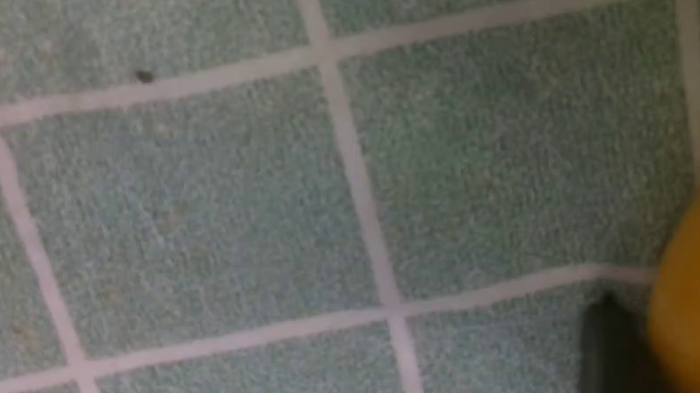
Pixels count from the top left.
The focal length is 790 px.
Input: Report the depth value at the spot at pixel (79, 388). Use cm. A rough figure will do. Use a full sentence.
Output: The spot at pixel (79, 388) lies at roughly 13 centimeters from the camera.
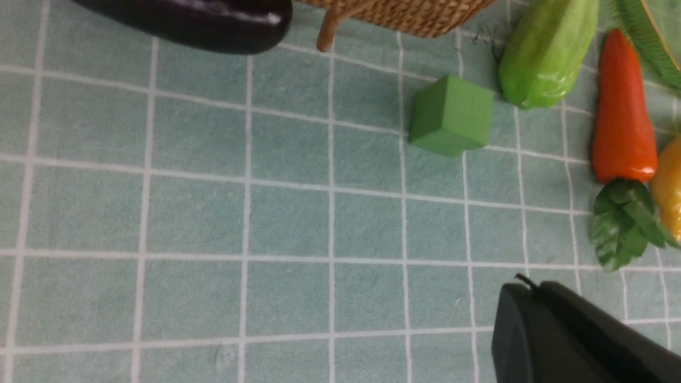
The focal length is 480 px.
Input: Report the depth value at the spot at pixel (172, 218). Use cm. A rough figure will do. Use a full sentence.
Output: The spot at pixel (172, 218) lies at roughly 24 centimeters from the camera.
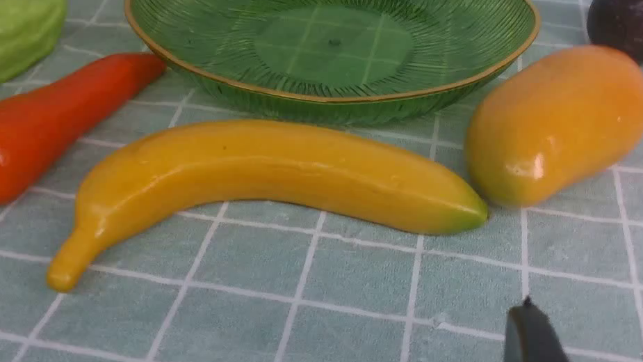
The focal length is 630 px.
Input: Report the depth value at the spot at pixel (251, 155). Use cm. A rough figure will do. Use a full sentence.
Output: The spot at pixel (251, 155) lies at roughly 29 centimeters from the camera.
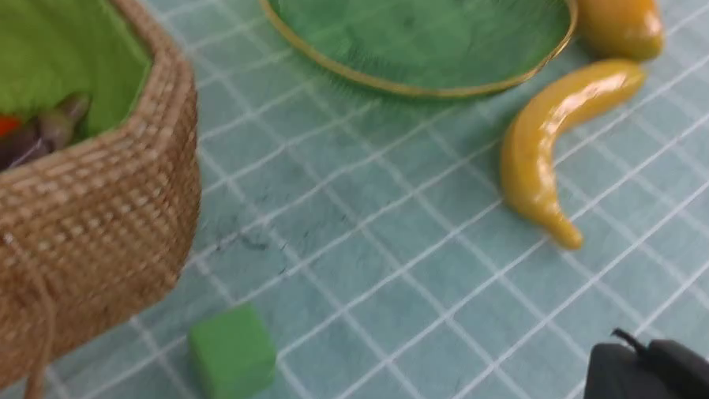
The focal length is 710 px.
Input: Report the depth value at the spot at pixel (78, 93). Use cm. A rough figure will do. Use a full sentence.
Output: The spot at pixel (78, 93) lies at roughly 43 centimeters from the camera.
